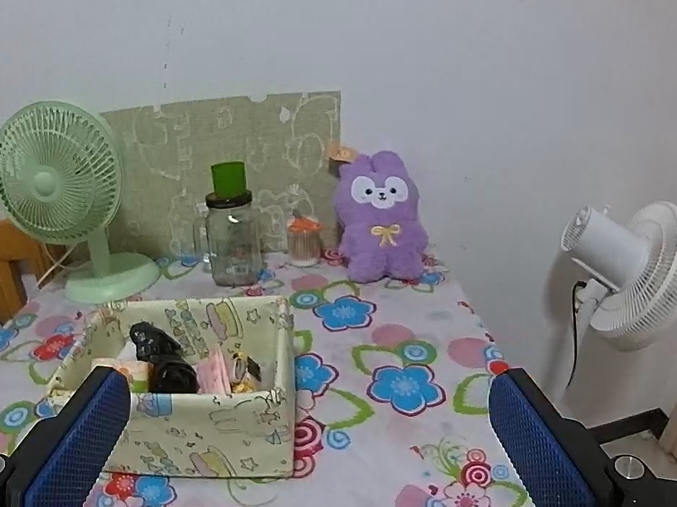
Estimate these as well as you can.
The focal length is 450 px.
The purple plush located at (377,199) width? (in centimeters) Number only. 12.1
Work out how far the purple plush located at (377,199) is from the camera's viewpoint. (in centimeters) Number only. 68.8
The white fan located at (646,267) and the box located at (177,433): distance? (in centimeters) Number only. 75.9
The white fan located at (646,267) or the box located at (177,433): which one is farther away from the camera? white fan
